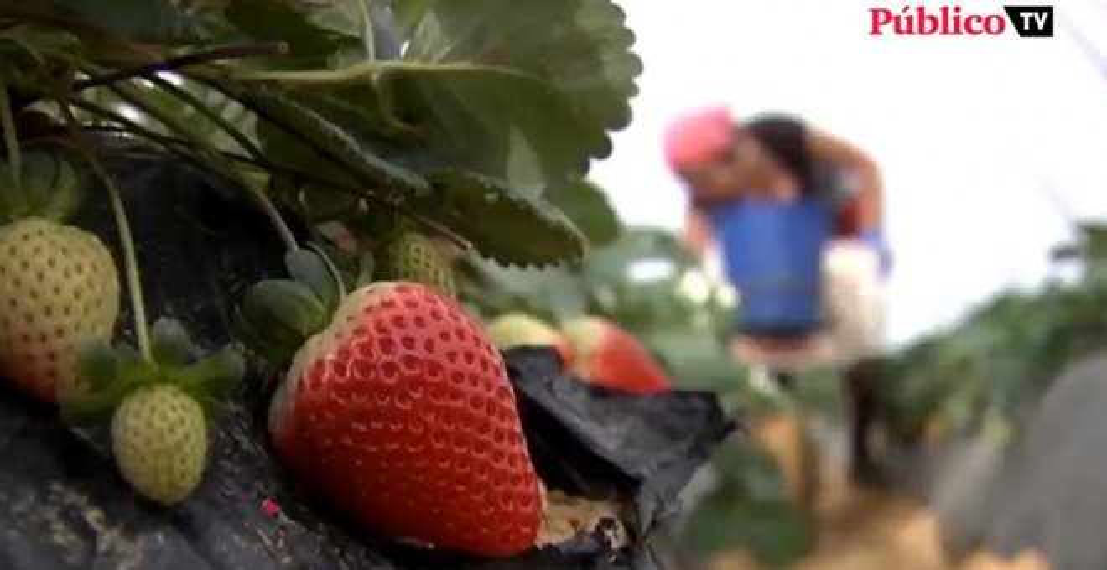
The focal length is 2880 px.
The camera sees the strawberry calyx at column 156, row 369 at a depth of 42.9cm.
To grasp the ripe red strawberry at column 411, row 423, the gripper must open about 3.6cm.
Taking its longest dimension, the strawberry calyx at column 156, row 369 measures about 2.8cm.
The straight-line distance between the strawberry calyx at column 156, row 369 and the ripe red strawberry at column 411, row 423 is 4.6cm.
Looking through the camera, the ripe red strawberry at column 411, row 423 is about 45.5cm away.
